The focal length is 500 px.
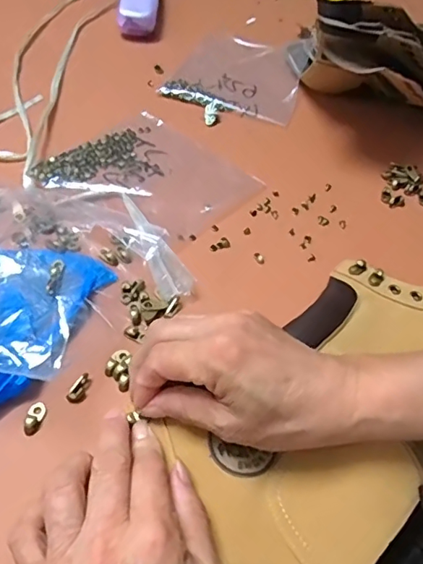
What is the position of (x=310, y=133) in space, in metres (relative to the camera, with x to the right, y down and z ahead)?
(0.100, -0.150, 0.505)

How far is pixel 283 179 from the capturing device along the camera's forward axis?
454 mm

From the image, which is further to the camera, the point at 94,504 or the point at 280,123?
the point at 280,123

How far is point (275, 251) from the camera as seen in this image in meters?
0.401

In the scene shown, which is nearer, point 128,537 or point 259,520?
point 128,537

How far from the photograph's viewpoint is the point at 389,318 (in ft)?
1.185

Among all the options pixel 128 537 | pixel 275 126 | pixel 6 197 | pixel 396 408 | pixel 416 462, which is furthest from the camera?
pixel 275 126

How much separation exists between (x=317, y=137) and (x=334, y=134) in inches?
0.98

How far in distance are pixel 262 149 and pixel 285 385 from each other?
0.287m

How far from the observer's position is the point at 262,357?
25.3 centimetres

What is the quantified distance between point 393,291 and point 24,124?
36.3 centimetres

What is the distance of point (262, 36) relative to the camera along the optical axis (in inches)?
25.05

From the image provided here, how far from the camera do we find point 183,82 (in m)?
0.536

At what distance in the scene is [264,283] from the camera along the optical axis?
0.381 metres

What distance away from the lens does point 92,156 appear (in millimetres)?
454

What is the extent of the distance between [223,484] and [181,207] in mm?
230

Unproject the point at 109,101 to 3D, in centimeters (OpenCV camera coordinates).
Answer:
(-10.6, -18.7, 52.2)

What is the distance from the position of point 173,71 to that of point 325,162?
21.7 centimetres

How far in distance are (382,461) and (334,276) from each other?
147 mm

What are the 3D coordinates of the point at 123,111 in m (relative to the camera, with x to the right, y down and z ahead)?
(-0.089, -0.172, 0.510)

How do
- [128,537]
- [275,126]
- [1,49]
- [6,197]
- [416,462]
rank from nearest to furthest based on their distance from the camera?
[128,537]
[416,462]
[6,197]
[275,126]
[1,49]

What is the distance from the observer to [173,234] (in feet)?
1.326

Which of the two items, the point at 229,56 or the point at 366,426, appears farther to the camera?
the point at 229,56
